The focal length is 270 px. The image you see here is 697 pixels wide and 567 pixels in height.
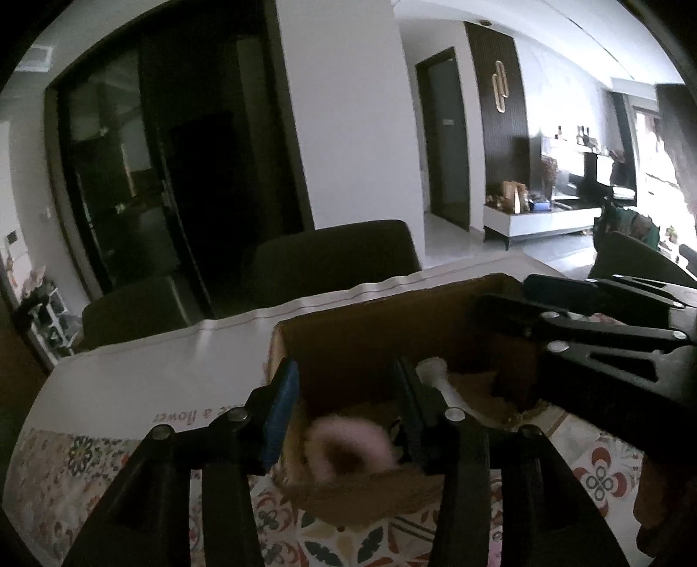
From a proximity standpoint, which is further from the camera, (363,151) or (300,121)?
(363,151)

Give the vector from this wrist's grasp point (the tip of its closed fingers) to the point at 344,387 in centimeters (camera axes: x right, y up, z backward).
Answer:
(-0.1, -6.2, -14.5)

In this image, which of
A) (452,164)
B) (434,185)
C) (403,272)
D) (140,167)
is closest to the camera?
(403,272)

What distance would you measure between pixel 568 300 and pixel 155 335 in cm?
70.8

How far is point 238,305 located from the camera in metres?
1.573

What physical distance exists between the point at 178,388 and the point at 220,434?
39.6 cm

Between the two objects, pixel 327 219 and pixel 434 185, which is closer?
pixel 327 219

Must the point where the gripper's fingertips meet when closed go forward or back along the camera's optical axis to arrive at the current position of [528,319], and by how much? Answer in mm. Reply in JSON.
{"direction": "back", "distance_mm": 29}

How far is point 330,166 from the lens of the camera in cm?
117.1

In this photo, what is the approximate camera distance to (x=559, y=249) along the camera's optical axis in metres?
2.037

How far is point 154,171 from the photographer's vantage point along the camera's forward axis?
104.6 centimetres

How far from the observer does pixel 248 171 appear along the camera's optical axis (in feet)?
4.013

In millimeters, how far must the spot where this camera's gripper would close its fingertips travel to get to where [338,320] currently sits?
103

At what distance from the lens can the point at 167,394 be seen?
356 mm

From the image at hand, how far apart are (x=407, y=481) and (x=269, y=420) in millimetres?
93

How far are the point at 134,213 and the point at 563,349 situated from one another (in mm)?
1723

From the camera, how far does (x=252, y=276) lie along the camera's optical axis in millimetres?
591

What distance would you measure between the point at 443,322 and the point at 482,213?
8.503 ft

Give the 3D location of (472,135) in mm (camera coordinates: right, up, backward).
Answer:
(1233, 1558, -2044)

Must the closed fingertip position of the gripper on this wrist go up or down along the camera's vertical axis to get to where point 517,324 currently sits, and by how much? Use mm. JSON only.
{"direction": "up", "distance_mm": 22}

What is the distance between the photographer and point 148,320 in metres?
0.529

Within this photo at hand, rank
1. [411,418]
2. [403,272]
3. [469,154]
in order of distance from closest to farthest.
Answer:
[411,418]
[403,272]
[469,154]

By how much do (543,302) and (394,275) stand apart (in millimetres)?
457

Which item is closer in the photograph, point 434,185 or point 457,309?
point 457,309

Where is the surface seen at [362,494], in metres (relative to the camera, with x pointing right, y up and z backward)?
(0.010, -0.111, -0.121)

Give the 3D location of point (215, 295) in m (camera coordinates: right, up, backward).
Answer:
(-0.794, 0.006, -1.509)

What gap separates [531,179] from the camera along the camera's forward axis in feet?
7.129
